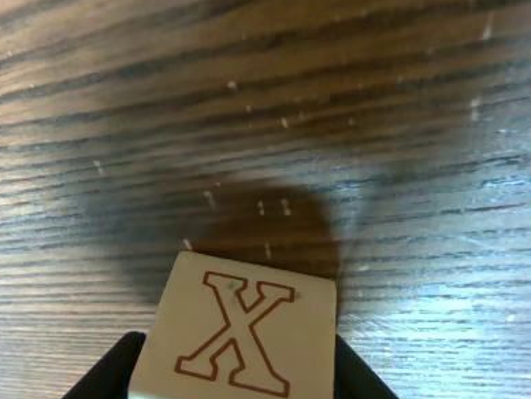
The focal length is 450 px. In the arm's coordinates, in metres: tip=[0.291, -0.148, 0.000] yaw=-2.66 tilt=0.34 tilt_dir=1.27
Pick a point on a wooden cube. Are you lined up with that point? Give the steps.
Wooden cube: at (230, 385)
Spot straight below the gripper: (226, 325)
Error right in the image ~ 0.006 m
Error up in the image ~ 0.020 m, ignoring height (the point only appears below the landing spot because of the viewpoint)
Image right, in the arm's axes = (cos(yaw), sin(yaw)) = (cos(-2.66), sin(-2.66)) = (-0.886, -0.463)
Image up, in the arm's axes = (-sin(yaw), cos(yaw)) = (0.463, -0.886)
Move = error right * image right + error up * image up = 0.006 * (-0.886, -0.463) + 0.020 * (0.463, -0.886) = (0.004, -0.020) m
Goal = tip + move = (0.291, -0.148) + (0.004, -0.020) = (0.295, -0.168) m
Distance to move = sqrt(0.004**2 + (-0.020)**2) = 0.02040 m
Lined up (within 0.02 m)? 0.02040 >= 0.02, so no
